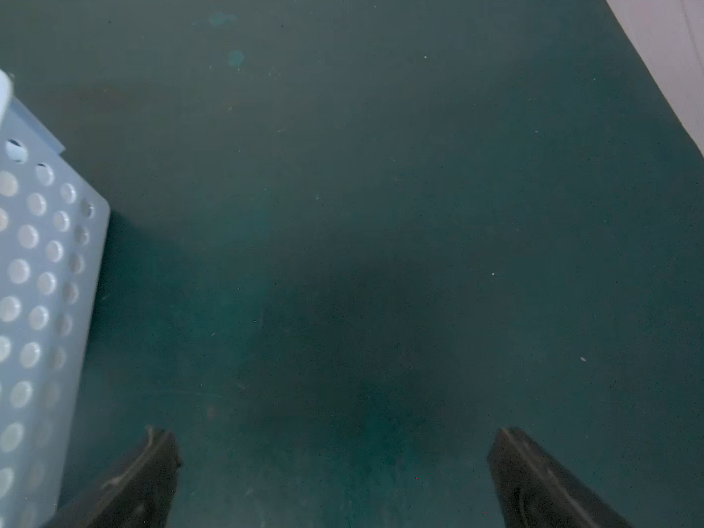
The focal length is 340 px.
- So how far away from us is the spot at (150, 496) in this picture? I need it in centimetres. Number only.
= 8.1
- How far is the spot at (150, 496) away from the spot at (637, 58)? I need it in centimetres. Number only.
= 38.9
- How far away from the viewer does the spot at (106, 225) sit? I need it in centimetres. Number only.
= 18.5
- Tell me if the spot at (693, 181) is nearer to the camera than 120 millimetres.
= no
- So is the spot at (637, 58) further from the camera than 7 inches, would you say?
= yes
